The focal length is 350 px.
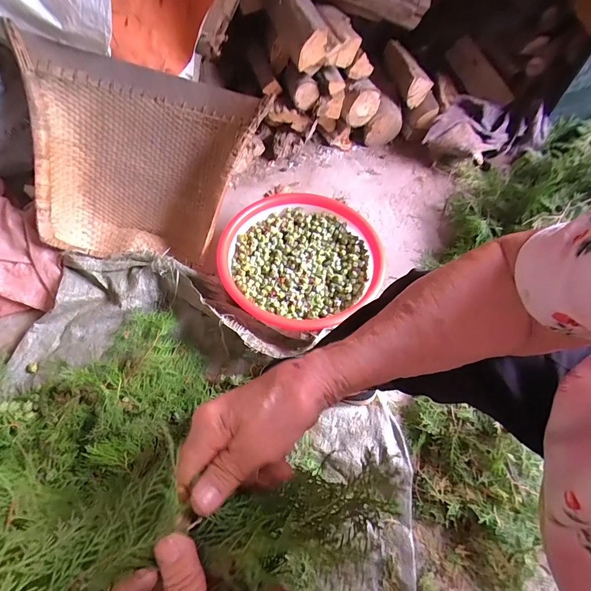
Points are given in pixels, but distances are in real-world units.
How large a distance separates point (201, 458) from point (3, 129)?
98.9 centimetres

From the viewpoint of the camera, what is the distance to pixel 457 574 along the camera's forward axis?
0.587 m

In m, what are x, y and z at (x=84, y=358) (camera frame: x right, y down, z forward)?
(-0.444, 0.133, 0.716)

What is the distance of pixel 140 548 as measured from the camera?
0.199 metres

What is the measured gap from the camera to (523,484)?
620 millimetres

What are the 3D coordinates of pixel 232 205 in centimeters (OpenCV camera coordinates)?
(-17.6, -24.9, 97.7)

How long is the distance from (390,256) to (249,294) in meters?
0.398

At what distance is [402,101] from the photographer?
1.066 meters

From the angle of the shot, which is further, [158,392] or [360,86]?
[360,86]

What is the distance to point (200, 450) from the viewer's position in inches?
8.60

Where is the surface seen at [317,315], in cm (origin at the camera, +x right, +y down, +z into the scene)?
(4.6, 4.3, 74.4)

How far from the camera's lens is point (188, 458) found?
21.7 cm

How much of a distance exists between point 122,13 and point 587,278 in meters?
0.901

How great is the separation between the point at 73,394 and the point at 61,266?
29.7 cm

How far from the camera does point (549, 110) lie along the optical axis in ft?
3.452

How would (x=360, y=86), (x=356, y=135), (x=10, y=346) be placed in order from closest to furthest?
(x=10, y=346) → (x=360, y=86) → (x=356, y=135)

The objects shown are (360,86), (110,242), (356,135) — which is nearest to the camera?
(110,242)

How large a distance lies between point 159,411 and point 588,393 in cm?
62.0

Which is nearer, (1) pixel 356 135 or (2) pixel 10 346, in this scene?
(2) pixel 10 346

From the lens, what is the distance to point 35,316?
0.763m

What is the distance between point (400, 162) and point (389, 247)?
0.360m

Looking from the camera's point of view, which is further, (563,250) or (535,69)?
(535,69)

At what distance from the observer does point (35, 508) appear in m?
0.259
